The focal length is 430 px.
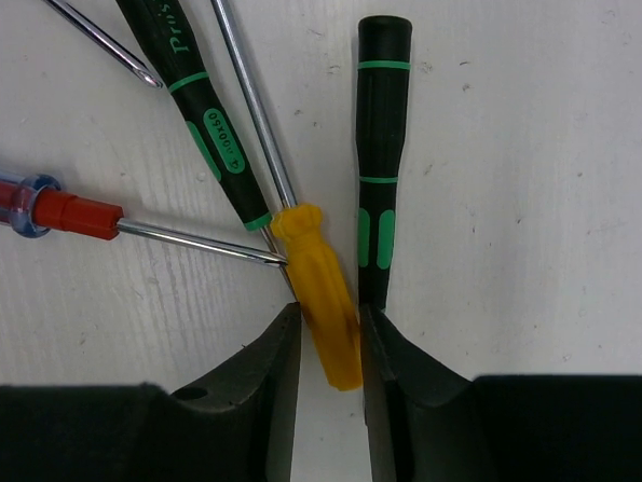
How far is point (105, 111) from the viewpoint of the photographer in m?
0.137

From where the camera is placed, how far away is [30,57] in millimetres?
132

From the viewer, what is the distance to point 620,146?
0.495 ft

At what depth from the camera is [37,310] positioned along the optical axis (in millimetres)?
151

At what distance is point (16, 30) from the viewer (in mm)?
130

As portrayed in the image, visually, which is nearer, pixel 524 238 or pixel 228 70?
pixel 228 70

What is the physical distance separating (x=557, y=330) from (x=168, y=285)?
5.99 inches

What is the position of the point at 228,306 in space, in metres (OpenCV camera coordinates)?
(-0.034, 0.024, 0.156)

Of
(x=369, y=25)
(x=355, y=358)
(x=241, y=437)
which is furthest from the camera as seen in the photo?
(x=355, y=358)

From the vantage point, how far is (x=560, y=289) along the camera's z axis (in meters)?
0.163

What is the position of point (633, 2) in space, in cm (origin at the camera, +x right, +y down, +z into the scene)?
(10.6, -8.0, 14.0)

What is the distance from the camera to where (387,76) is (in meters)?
0.127

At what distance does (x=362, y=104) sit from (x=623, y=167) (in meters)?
0.103

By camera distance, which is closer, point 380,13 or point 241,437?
point 241,437

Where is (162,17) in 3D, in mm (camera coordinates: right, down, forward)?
(-44, -62, 120)

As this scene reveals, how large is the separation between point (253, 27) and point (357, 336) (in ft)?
0.356

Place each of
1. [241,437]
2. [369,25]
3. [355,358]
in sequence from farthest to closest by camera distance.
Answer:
[355,358] > [369,25] > [241,437]

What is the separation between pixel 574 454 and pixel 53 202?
0.145 metres

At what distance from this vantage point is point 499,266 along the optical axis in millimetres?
159

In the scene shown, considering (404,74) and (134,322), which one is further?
(134,322)

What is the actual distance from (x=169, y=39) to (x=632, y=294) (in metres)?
0.192

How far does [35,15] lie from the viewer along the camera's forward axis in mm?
129

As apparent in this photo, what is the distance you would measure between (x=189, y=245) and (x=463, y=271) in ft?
0.329
